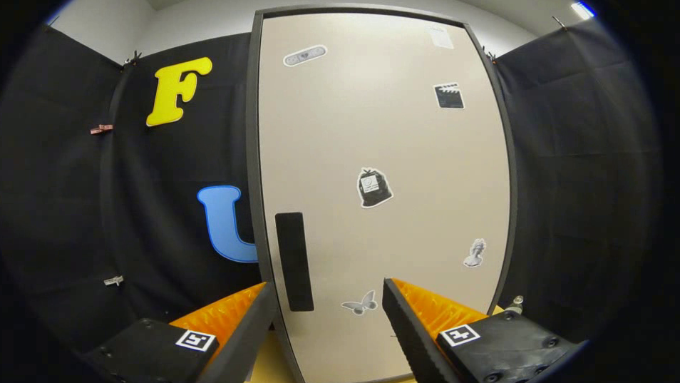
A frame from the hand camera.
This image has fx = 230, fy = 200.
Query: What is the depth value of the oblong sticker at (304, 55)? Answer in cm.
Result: Depth: 25.0 cm.
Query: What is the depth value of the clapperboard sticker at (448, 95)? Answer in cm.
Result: Depth: 25.9 cm.
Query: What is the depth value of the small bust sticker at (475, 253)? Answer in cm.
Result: Depth: 26.9 cm.
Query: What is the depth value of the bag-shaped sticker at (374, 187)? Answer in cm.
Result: Depth: 25.8 cm.
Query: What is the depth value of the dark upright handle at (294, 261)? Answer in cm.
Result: Depth: 25.2 cm.
